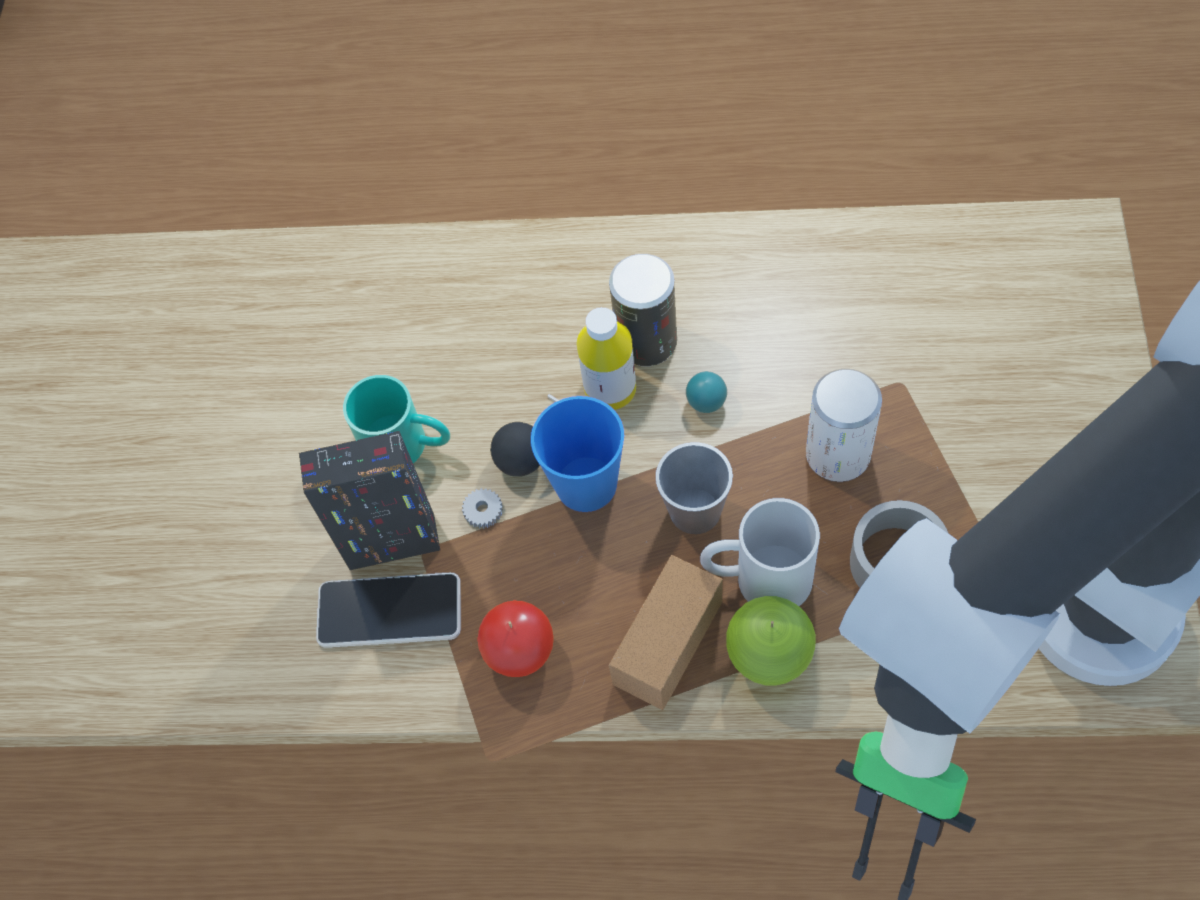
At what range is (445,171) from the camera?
101.41 inches

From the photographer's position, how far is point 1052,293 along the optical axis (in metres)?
1.550

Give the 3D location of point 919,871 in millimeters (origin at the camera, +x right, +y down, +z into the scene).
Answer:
(435, 574, 1960)

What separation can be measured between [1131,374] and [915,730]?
1.976ft

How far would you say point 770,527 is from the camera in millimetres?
1394

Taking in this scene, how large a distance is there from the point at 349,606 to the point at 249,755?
0.778 m

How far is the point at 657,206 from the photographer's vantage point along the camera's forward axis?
2.506 meters

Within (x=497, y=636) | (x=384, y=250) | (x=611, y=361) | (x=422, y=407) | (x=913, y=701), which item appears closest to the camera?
(x=913, y=701)

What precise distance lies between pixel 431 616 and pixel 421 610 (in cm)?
1.2

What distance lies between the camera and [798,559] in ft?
4.676

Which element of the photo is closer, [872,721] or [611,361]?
[872,721]

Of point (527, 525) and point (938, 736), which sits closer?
point (938, 736)

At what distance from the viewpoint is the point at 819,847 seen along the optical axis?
1985mm

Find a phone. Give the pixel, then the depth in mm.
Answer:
(389, 610), 1428 mm

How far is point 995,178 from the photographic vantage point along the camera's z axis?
248.0 cm

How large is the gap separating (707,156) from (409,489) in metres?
1.384

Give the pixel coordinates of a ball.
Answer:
(706, 392)

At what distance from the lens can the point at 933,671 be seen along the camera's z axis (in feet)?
3.324

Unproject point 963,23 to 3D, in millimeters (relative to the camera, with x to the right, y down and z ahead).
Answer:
(668, -783, 2645)
